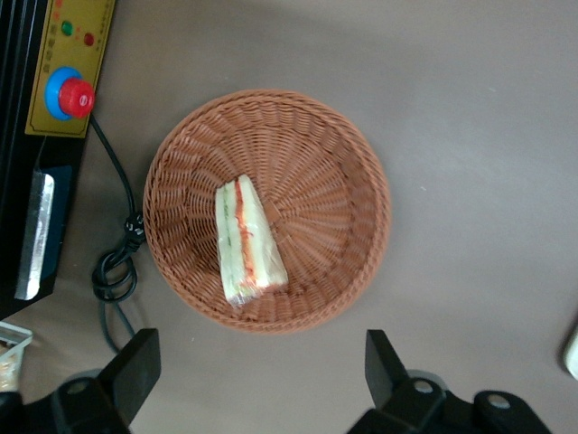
Input: Range to the sandwich at (248, 239) in millimetres?
Output: About 380mm
Input: From this vantage point, how far off is the basket at (334, 181) in millimetres?
Output: About 438mm
Input: From this vantage point, how far off is the spot at pixel (334, 300) in millimetres?
Output: About 426mm
Input: Is the spot at pixel (107, 377) in excess of 270mm from the lens?
Output: No
Input: I want to know how far the spot at pixel (46, 35) is from the camera. (in millimetres)
Output: About 337mm
